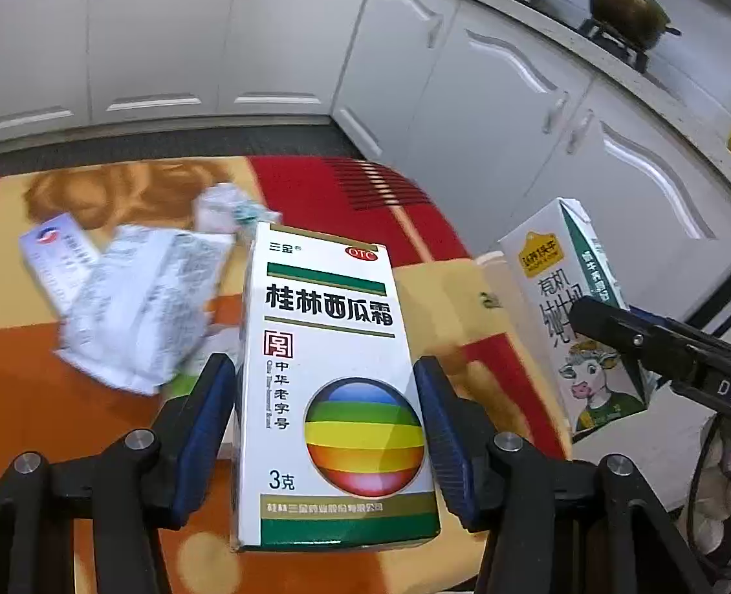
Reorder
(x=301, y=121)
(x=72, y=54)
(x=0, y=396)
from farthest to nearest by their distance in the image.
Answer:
(x=301, y=121) > (x=72, y=54) > (x=0, y=396)

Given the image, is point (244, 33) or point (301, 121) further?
point (301, 121)

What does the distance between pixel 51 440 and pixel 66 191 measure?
221 mm

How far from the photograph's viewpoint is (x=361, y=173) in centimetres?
41.1

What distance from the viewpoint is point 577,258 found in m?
0.176

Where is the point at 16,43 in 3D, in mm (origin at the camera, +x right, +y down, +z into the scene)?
(-999, -732, 630)

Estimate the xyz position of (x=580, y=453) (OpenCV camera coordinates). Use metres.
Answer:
(0.487, 0.354, 0.750)

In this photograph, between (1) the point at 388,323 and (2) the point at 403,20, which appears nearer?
(1) the point at 388,323

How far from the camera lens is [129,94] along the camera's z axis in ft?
3.305

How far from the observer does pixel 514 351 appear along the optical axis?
320mm

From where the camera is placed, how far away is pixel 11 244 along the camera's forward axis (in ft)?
0.709

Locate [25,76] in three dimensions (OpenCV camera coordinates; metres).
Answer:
(-1.021, -0.662, 0.733)

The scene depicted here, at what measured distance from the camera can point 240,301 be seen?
26.1cm

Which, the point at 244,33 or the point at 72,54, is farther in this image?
the point at 244,33

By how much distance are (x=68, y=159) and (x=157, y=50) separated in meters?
0.457

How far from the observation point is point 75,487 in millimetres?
59

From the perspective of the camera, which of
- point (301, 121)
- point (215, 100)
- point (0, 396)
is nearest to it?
point (0, 396)

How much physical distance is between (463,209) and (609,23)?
0.661 meters

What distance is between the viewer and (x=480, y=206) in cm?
96.1

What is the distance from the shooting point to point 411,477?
3.82 inches

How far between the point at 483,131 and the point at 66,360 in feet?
3.142

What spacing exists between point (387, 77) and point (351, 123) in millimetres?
264

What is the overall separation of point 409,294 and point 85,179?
0.993 ft
